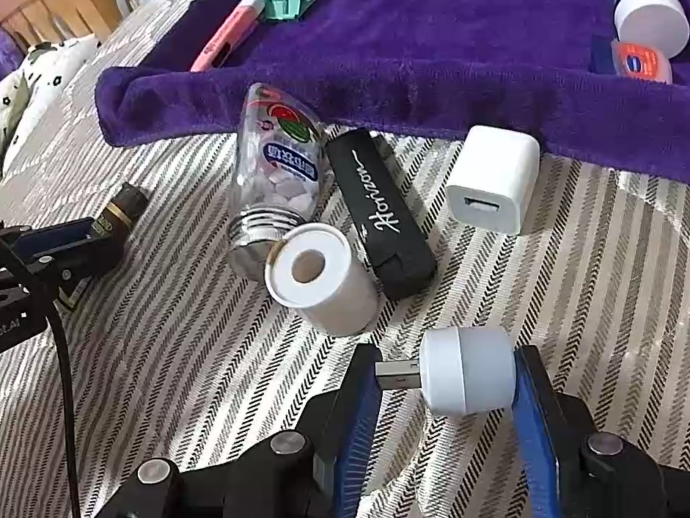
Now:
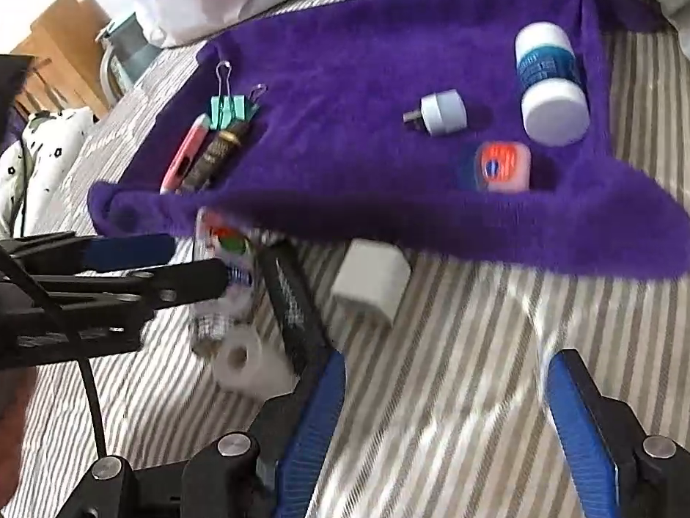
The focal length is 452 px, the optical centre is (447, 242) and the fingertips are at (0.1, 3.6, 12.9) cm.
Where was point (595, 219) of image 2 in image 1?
out of view
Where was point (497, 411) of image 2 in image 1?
[658, 343]
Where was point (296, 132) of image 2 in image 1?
[366, 21]
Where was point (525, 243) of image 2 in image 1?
[683, 147]
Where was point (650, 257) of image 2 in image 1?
out of view
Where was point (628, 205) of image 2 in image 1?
out of view
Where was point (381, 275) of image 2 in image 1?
[511, 165]
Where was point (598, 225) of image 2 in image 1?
out of view
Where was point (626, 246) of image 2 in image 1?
out of view
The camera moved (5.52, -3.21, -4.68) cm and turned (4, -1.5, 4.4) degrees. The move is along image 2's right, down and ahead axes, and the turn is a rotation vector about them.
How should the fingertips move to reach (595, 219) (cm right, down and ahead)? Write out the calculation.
Same point in image 1: out of view, so can't triangulate
Estimated depth ≈ 17.9 cm
Right of the camera ≈ 6.1 cm
Down from the camera ≈ -1.0 cm
From the fingertips = (right, down, depth) - fingertips = (6.1, -1.0, 17.9) - (0.1, 3.6, 12.9) = (6.0, -4.6, 5.0) cm
Would the fingertips close on that exact spot? no
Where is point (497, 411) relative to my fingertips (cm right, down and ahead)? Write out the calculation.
Same point in image 1: (658, 343)
Lens distortion: too large to triangulate
Estimated depth ≈ 17.7 cm
Right of the camera ≈ 2.1 cm
Down from the camera ≈ 7.0 cm
From the fingertips = (right, down, depth) - fingertips = (2.1, 7.0, 17.7) - (0.1, 3.6, 12.9) = (2.0, 3.4, 4.8) cm
Would the fingertips close on that exact spot? no
